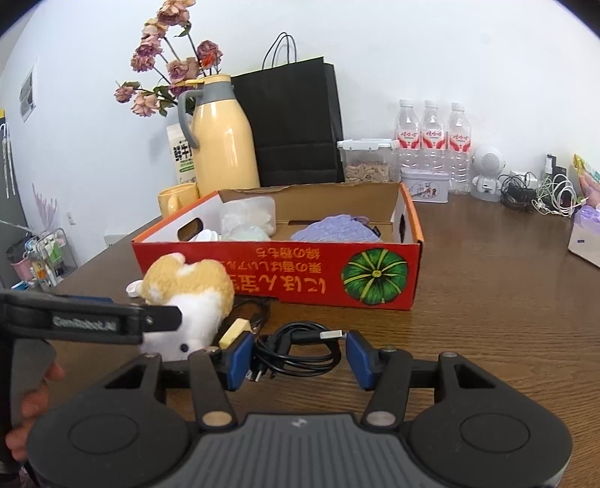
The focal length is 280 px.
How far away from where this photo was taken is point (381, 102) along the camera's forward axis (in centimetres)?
57.6

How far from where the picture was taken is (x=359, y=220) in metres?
0.36

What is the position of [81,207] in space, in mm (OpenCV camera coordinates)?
(-1212, -352, 1159)

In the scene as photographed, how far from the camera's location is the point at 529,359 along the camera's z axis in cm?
17.0

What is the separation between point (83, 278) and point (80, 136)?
42.80 inches

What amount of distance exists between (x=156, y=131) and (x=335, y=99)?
65.7 cm

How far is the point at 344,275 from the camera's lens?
0.25 meters

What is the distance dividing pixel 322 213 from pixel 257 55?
0.53 metres

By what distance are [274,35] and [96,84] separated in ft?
2.88

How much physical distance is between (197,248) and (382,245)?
0.588 feet

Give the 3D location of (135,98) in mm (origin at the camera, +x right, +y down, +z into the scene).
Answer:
(-416, -432, 510)

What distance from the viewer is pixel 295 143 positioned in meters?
0.59

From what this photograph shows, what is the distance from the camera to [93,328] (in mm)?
113

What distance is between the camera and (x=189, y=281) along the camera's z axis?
23.5cm

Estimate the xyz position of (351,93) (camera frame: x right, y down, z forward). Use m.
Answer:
(0.126, -0.441, 0.587)

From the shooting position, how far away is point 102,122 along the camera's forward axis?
2.802 feet

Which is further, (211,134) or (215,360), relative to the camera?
(211,134)

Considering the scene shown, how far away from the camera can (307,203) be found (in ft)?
1.51

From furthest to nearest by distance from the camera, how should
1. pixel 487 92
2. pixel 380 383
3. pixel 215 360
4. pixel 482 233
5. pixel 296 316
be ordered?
1. pixel 487 92
2. pixel 482 233
3. pixel 296 316
4. pixel 215 360
5. pixel 380 383

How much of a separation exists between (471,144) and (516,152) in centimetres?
13.7

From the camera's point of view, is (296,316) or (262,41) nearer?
(296,316)

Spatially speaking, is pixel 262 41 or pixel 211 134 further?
pixel 262 41

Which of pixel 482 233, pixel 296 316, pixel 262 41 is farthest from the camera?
pixel 262 41
